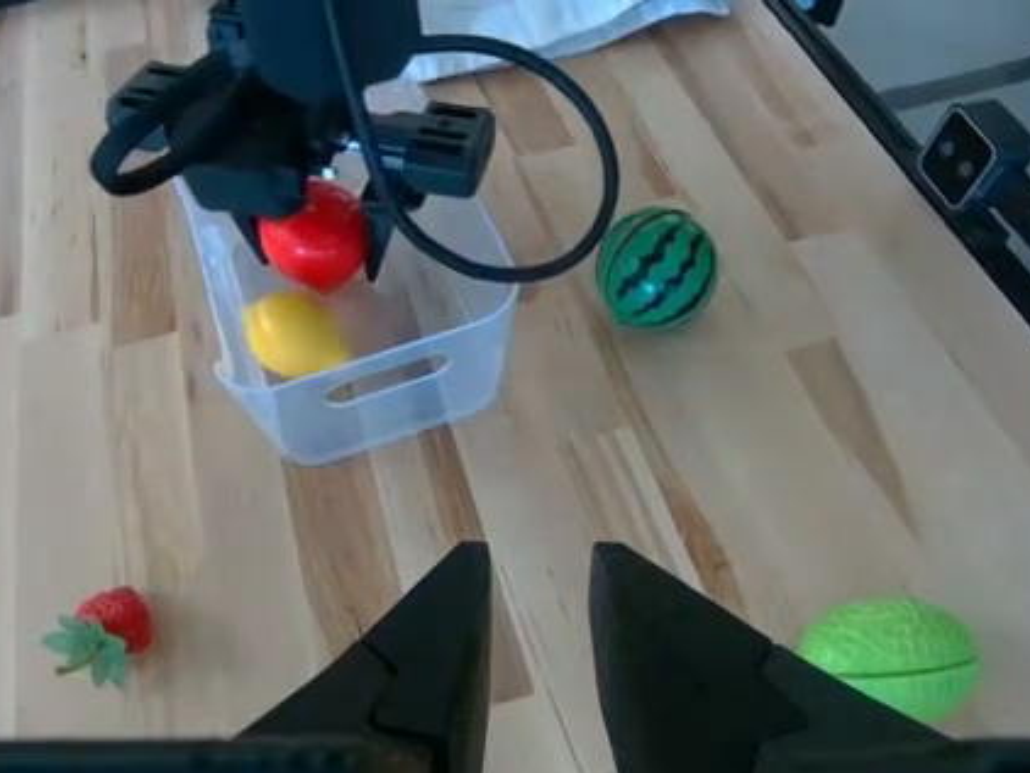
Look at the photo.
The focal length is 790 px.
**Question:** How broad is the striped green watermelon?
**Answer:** 2.4 inches

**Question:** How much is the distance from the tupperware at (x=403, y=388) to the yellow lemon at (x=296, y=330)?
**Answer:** 2.5 inches

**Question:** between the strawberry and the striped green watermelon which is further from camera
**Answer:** The striped green watermelon

